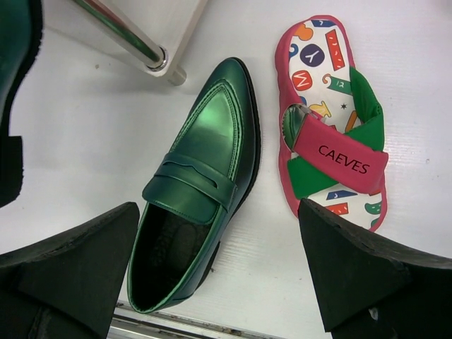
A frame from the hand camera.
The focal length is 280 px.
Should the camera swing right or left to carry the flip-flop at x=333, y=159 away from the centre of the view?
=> left
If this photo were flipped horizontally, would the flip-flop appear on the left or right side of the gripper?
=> left
